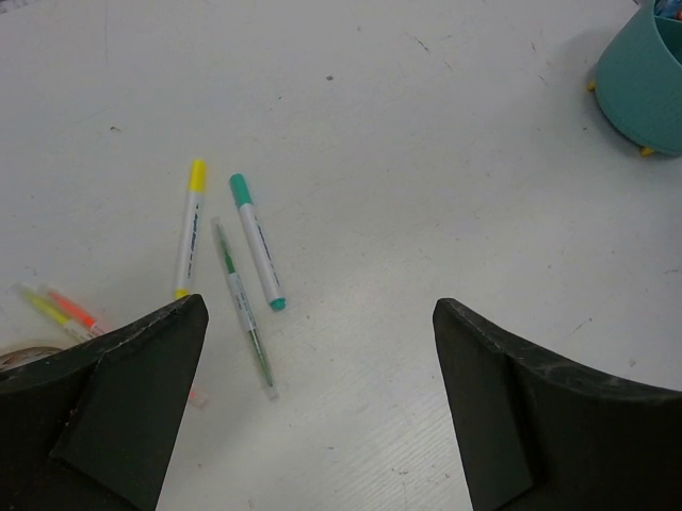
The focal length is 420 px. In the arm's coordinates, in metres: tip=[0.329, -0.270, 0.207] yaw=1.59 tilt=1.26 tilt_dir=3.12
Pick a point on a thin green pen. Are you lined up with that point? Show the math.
Thin green pen: at (247, 319)
Going straight down, the gripper lands at: (295, 368)
Gap right in the image: about -0.039 m
Gap up in the image: about 0.035 m
Image right, in the arm's axes = (cos(yaw), sin(yaw)) = (cos(1.59), sin(1.59)) = (-0.019, 1.000)
Image up, in the arm's axes = (-sin(yaw), cos(yaw)) = (-1.000, -0.019)
Move = gap right * image right + gap up * image up = -0.039 * (-0.019, 1.000) + 0.035 * (-1.000, -0.019) = (-0.034, -0.040) m
New position = tip + move = (0.329, -0.270) + (-0.034, -0.040) = (0.295, -0.310) m
Length of the move = sqrt((-0.034)^2 + (-0.040)^2) = 0.052 m
Lined up (within 0.02 m)? 0.052 >= 0.02, so no
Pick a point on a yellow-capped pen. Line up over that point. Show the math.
Yellow-capped pen: at (197, 178)
Going straight down, the gripper lands at: (295, 368)
Gap right in the image: about -0.091 m
Gap up in the image: about 0.156 m
Image right, in the arm's axes = (cos(yaw), sin(yaw)) = (cos(1.59), sin(1.59)) = (-0.019, 1.000)
Image up, in the arm's axes = (-sin(yaw), cos(yaw)) = (-1.000, -0.019)
Move = gap right * image right + gap up * image up = -0.091 * (-0.019, 1.000) + 0.156 * (-1.000, -0.019) = (-0.154, -0.094) m
New position = tip + move = (0.329, -0.270) + (-0.154, -0.094) = (0.175, -0.364) m
Length of the move = sqrt((-0.154)^2 + (-0.094)^2) = 0.180 m
Lined up before moving (within 0.02 m)? 0.180 >= 0.02, so no
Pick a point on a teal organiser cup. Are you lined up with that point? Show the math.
Teal organiser cup: at (637, 79)
Going straight down, the gripper lands at: (295, 368)
Gap right in the image: about 0.292 m
Gap up in the image: about 0.247 m
Image right, in the arm's axes = (cos(yaw), sin(yaw)) = (cos(1.59), sin(1.59)) = (-0.019, 1.000)
Image up, in the arm's axes = (-sin(yaw), cos(yaw)) = (-1.000, -0.019)
Move = gap right * image right + gap up * image up = 0.292 * (-0.019, 1.000) + 0.247 * (-1.000, -0.019) = (-0.253, 0.287) m
New position = tip + move = (0.329, -0.270) + (-0.253, 0.287) = (0.076, 0.017) m
Length of the move = sqrt((-0.253)^2 + 0.287^2) = 0.383 m
Lined up (within 0.02 m)? 0.383 >= 0.02, so no
